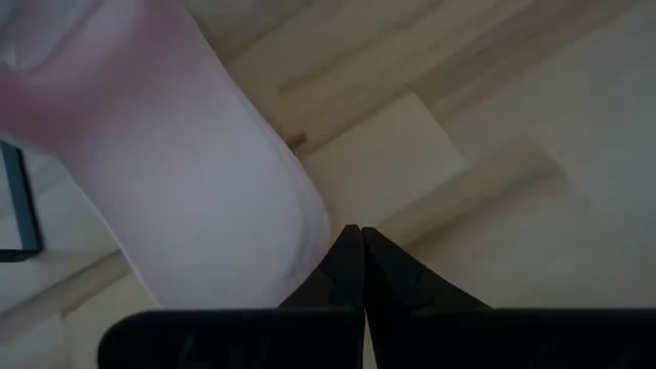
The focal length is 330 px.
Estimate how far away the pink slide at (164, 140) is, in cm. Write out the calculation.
Physical size ~ 9.3 cm
Edges: (88, 197), (237, 87)
Size in pixels = sqrt((237 - 88)**2 + (197 - 87)**2) = 185 px
Depth = focal length * physical size / size in pixels = 330 * 9.3 / 185 = 16.6 cm
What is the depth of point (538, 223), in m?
0.123
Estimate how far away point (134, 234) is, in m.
0.156
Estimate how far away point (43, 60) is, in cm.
17.1
